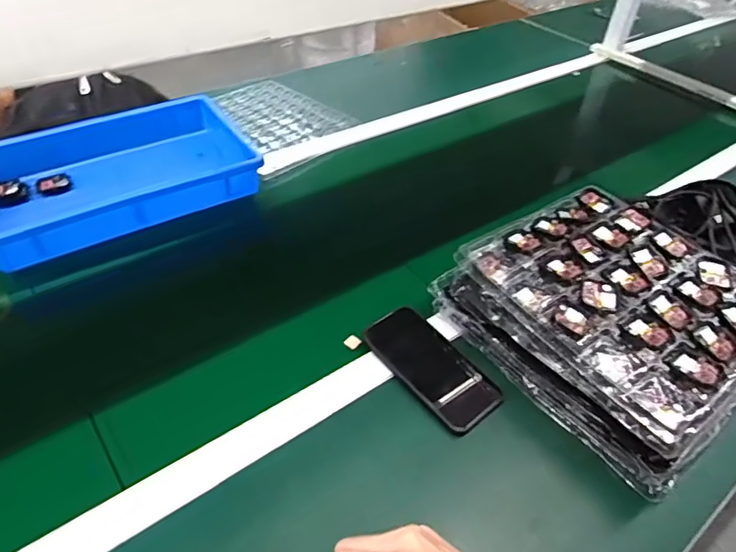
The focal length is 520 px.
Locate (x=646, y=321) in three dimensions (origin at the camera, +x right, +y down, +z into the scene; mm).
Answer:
(288, 47, 526)

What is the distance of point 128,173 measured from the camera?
2.721ft

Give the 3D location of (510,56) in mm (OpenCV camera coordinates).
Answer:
(411, -631, 1472)

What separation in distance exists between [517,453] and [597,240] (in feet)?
0.892

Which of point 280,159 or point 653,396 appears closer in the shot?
point 653,396

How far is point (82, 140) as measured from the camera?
2.703 ft

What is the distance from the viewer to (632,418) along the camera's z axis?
464 mm

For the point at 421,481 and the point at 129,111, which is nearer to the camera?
the point at 421,481

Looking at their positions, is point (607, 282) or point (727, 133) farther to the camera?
point (727, 133)

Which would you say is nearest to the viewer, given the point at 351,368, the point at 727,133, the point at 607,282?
the point at 607,282

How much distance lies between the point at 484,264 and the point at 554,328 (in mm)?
112

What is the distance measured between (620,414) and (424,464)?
18.9 cm

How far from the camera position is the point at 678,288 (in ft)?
1.810

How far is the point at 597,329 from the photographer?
20.63 inches

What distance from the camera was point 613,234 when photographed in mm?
616

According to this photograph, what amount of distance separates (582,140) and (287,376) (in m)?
1.216

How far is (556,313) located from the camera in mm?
522

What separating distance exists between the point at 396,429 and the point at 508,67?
129.0cm

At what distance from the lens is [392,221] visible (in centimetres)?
145.1

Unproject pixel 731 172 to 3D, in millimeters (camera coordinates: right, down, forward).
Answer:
(853, -244, 1187)

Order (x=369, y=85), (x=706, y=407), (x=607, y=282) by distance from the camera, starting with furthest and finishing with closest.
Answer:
(x=369, y=85)
(x=607, y=282)
(x=706, y=407)

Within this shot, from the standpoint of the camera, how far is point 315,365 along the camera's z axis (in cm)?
65.6

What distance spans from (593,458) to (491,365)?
5.47 inches
